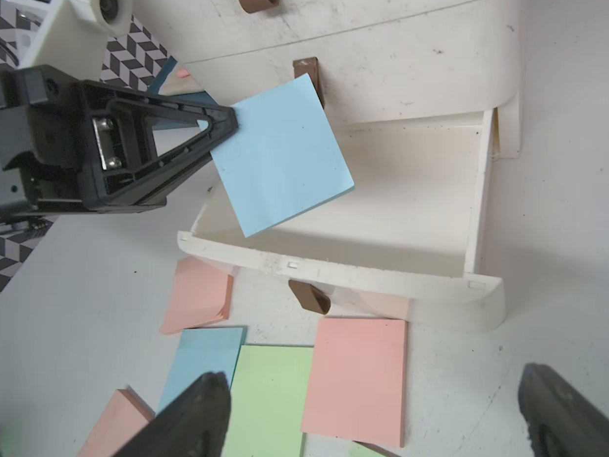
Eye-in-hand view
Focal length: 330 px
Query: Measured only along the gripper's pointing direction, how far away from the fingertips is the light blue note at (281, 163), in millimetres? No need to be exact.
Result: Around 137 mm to go.
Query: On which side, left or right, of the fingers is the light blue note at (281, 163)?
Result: That's left.
